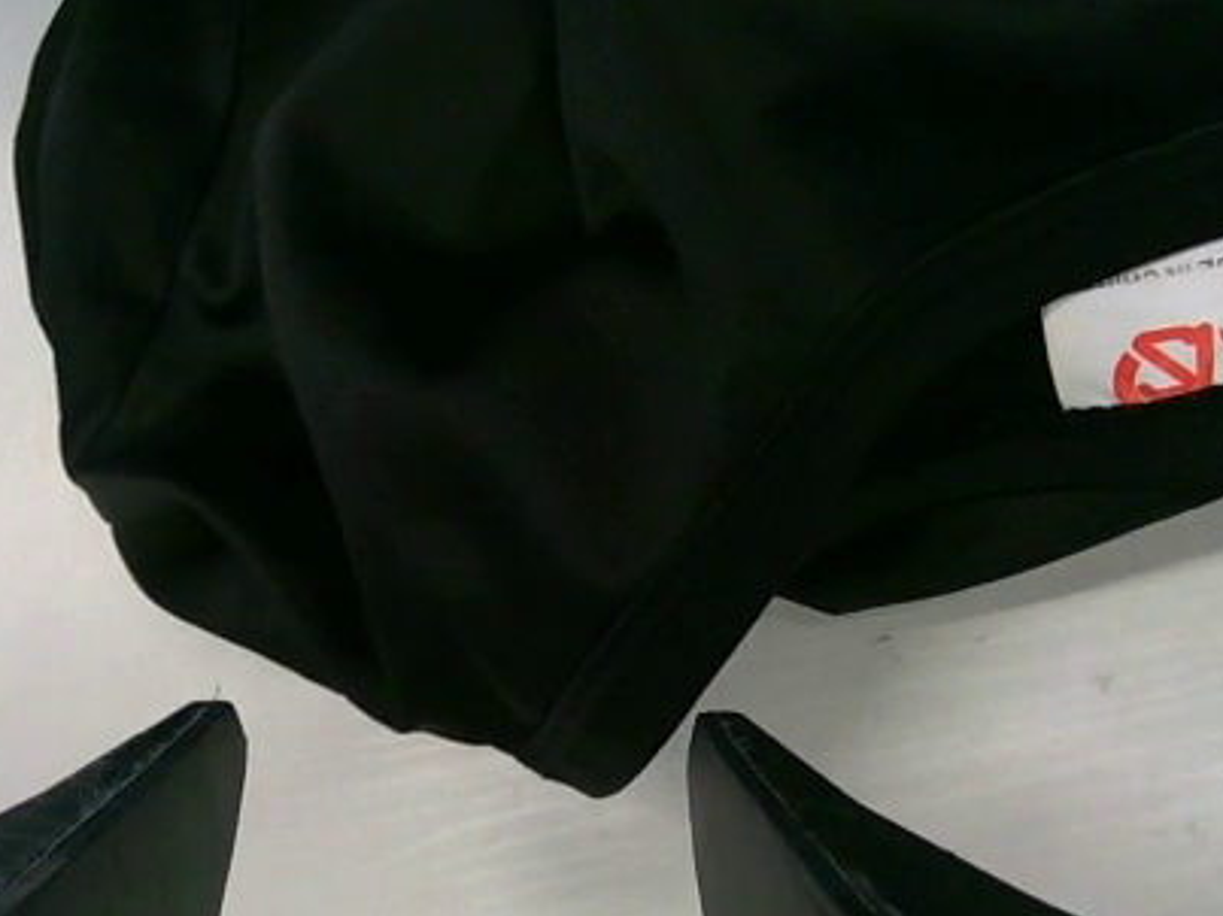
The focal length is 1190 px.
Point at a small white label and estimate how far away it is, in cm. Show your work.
Position in the image: (1203, 319)
Opposite edges: (1164, 259), (1203, 390)
Size in the image = sqrt((1203 - 1164)**2 + (390 - 259)**2) = 137 px
Actual size ~ 1.8 cm
Distance from the camera = focal length * actual size / size in the image = 1190 * 1.8 / 137 = 15.6 cm
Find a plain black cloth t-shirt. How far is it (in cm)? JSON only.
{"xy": [550, 247], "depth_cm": 16.0}
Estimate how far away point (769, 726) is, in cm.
21.3
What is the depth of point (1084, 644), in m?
0.196
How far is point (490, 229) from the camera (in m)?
0.162
